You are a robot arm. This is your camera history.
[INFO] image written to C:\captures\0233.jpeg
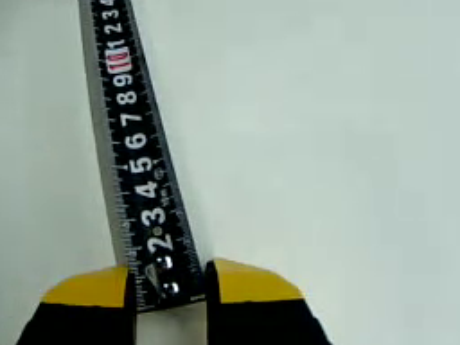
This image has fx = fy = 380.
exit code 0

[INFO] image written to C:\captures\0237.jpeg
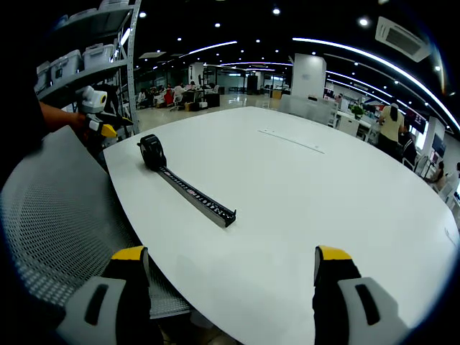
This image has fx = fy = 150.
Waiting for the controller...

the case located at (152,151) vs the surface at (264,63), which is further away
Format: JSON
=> {"answer": "surface at (264,63)"}
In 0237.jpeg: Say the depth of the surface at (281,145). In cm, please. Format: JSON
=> {"answer_cm": 52.1}
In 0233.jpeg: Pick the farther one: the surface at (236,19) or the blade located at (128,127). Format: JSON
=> {"answer": "surface at (236,19)"}
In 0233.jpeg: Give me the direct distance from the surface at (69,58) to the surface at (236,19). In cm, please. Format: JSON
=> {"answer_cm": 8.7}
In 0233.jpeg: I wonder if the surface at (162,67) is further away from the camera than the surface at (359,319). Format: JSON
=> {"answer": true}
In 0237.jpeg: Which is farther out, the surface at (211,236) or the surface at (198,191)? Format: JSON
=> {"answer": "surface at (198,191)"}
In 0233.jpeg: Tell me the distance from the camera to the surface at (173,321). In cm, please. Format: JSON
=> {"answer_cm": 12.7}
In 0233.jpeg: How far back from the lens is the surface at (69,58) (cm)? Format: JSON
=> {"answer_cm": 16.4}
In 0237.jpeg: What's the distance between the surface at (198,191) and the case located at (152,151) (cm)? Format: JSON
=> {"answer_cm": 17.3}
